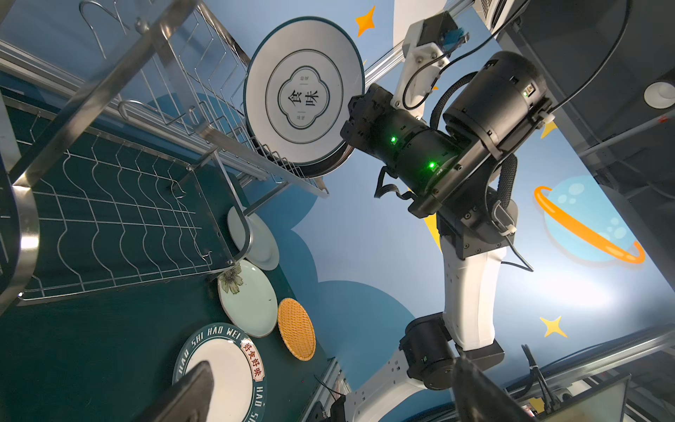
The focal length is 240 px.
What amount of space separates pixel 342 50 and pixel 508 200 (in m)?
0.293

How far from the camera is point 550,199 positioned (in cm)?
66.4

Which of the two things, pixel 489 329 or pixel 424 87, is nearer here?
pixel 424 87

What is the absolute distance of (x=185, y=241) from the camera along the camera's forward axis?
50.1cm

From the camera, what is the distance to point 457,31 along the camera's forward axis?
0.234m

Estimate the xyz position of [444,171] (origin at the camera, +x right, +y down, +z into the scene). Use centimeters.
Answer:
(10.1, -4.9, 21.3)

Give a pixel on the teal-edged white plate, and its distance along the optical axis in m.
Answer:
[302, 91], 0.371 m

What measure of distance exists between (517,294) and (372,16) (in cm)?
82.4

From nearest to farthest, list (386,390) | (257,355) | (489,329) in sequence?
(489,329)
(386,390)
(257,355)

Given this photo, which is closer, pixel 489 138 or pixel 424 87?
pixel 489 138

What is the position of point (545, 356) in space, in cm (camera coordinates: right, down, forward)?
(59.9, 33.3, 65.9)

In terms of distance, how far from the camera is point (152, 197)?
1.561ft

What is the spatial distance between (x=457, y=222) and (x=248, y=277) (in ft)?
1.759

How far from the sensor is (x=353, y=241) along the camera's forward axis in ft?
2.704

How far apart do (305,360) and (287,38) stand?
659 millimetres

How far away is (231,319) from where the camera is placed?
0.497 metres

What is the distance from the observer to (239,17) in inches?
18.01

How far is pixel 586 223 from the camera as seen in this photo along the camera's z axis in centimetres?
64.1
